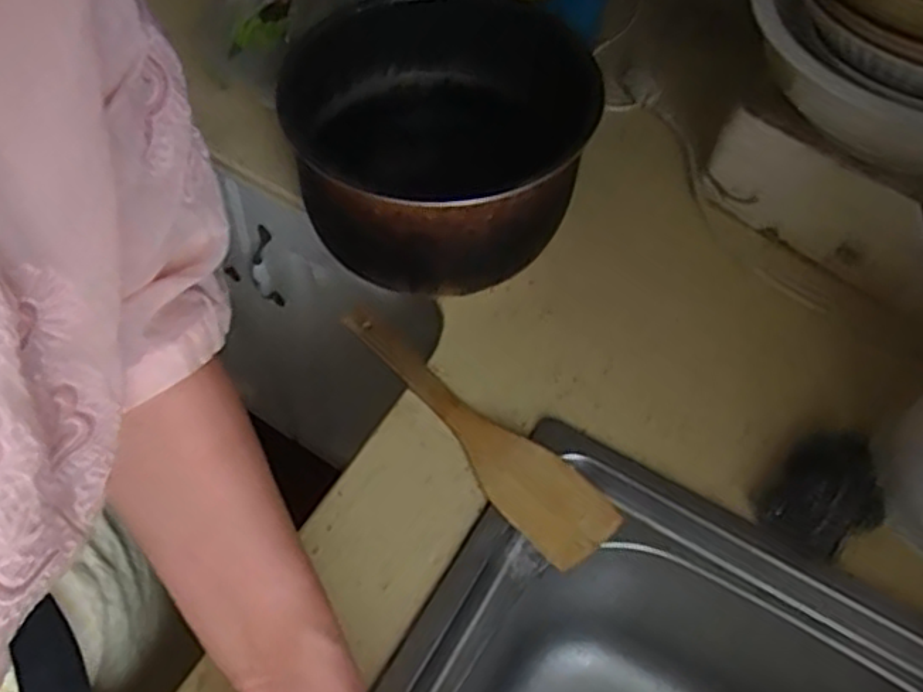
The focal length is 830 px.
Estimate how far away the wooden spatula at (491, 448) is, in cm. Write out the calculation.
Edges: (358, 311), (598, 548)
True size ≈ 23.7 cm
Size in pixels = √((598 - 358)² + (548 - 311)²) = 337 px
Depth = focal length · true size / size in pixels = 830 · 23.7 / 337 = 58.4 cm
